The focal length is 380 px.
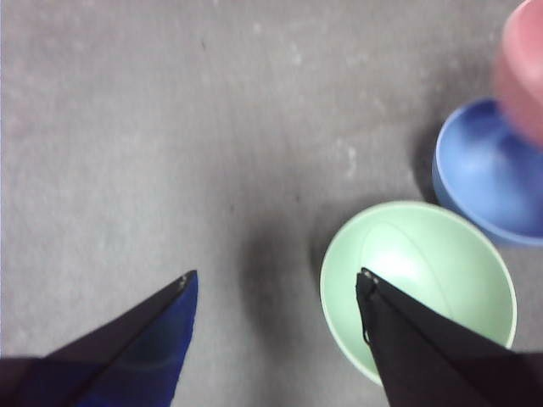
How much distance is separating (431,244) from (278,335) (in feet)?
0.547

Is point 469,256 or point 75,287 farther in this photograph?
point 75,287

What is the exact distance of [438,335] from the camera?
86 millimetres

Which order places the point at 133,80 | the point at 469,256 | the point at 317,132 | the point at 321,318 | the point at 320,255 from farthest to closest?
the point at 133,80 → the point at 317,132 → the point at 320,255 → the point at 321,318 → the point at 469,256

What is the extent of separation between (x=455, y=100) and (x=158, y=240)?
388mm

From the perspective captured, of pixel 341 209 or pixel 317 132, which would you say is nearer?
pixel 341 209

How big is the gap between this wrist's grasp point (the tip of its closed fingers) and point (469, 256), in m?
0.256

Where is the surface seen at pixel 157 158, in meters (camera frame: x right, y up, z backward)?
(-0.146, 0.055, -0.467)

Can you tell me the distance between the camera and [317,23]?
546 mm

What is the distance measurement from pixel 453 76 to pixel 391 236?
10.06 inches

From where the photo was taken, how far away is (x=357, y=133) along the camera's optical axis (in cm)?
46.3

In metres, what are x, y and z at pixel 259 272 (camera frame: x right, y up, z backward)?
(-0.020, -0.071, -0.399)

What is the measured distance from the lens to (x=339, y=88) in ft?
1.620

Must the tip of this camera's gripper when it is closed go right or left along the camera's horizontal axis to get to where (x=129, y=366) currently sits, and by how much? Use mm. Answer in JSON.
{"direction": "left", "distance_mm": 32}

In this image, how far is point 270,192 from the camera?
43.7cm

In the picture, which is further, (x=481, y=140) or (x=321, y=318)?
(x=481, y=140)

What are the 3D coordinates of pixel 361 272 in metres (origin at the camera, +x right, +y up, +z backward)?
(0.028, -0.023, -0.129)

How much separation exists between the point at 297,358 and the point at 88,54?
0.497 meters

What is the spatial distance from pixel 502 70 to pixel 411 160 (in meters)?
0.155

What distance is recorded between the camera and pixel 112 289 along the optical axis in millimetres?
402

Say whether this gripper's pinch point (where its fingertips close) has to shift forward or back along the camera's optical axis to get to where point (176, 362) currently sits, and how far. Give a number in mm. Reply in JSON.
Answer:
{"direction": "back", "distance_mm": 23}

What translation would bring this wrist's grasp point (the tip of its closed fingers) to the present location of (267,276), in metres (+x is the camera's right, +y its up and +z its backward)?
(-0.011, -0.048, -0.264)

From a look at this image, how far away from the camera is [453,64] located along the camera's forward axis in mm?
498

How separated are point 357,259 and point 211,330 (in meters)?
0.158

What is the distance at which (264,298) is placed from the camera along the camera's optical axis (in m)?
0.387

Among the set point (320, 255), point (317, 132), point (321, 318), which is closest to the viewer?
point (321, 318)

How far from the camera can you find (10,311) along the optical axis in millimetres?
400
